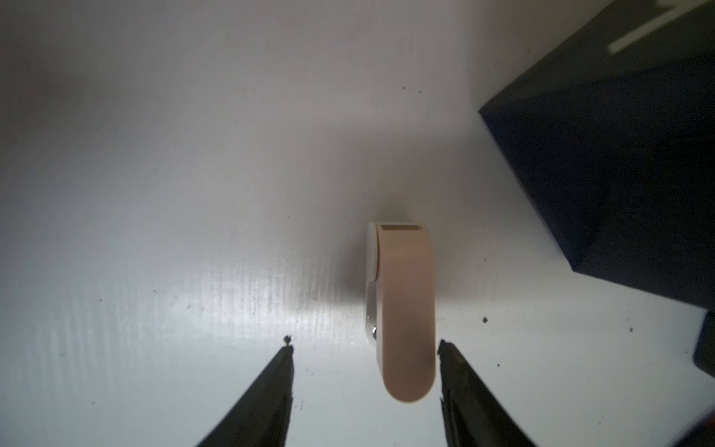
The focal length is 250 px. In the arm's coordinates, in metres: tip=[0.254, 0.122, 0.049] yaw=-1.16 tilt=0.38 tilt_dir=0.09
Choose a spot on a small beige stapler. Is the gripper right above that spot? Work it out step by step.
Small beige stapler: pixel (404, 309)
Where the gripper would land: (354, 307)
Error right in the image: about 0.016 m
Error up in the image: about 0.017 m
Image right, in the arm's axes = (cos(yaw), sin(yaw)) = (cos(-1.16), sin(-1.16)) = (0.399, -0.917)
Image up, in the arm's axes = (-sin(yaw), cos(yaw)) = (0.917, 0.399)
Move = error right * image right + error up * image up = 0.016 * (0.399, -0.917) + 0.017 * (0.917, 0.399) = (0.022, -0.008) m
Goal = tip + move = (0.254, 0.122) + (0.022, -0.008) = (0.276, 0.114) m
Length of the move = sqrt(0.022^2 + (-0.008)^2) = 0.023 m
Lined up (within 0.02 m)? 0.023 >= 0.02, so no
